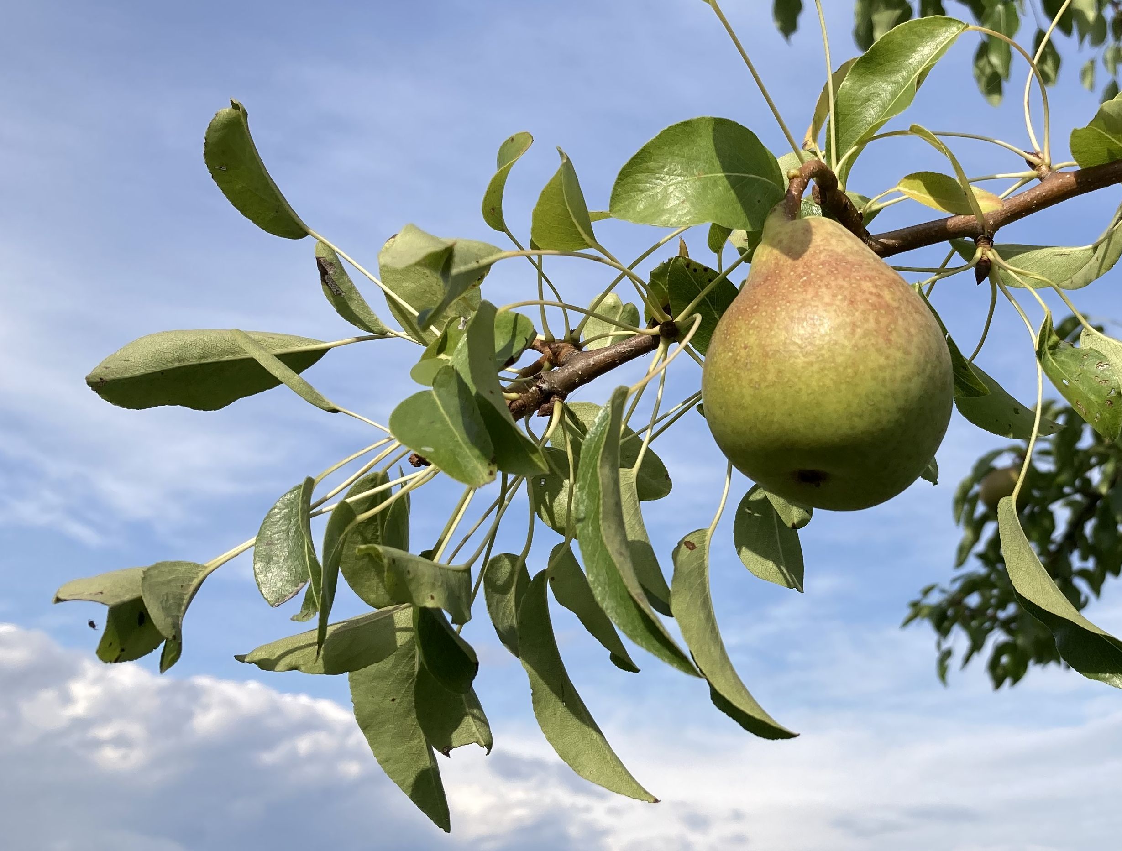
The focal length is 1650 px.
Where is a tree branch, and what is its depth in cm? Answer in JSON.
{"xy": [580, 368], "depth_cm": 50.3}
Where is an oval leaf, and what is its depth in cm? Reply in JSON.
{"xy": [195, 369], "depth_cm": 51.6}
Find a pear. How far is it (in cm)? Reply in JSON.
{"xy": [827, 371], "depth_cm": 41.6}
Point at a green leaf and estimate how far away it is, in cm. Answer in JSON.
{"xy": [614, 540], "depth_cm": 39.4}
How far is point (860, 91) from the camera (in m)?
0.477
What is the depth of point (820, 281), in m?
0.431
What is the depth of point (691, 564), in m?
0.462
